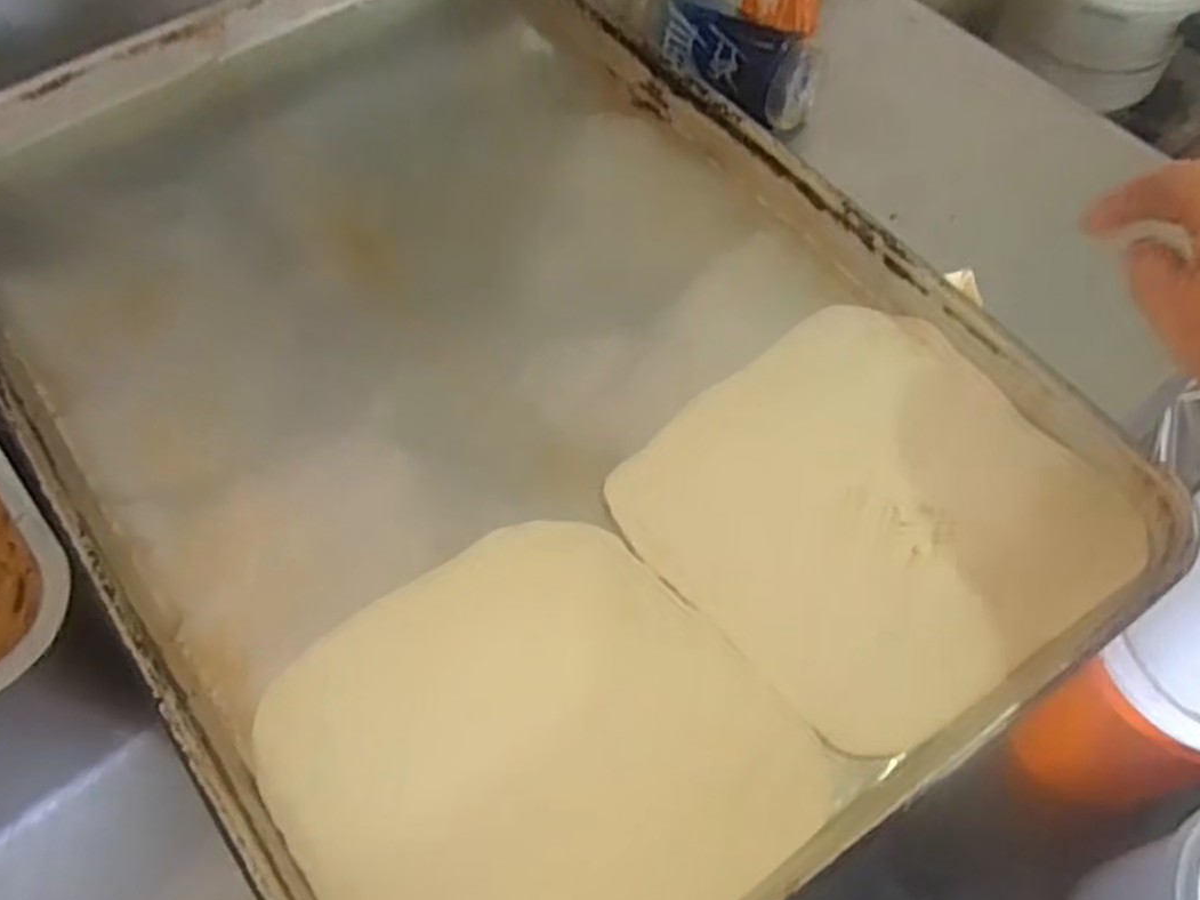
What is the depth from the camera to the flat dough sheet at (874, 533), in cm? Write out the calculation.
Edges: (726, 377), (1016, 668)
True size parallel to the image plane ≈ 18.9 cm
Size in the image = √((1016 - 726)² + (668 - 377)²) = 411 px
Focal length ≈ 890 px
Depth = focal length × true size / size in the image = 890 × 18.9 / 411 = 40.9 cm
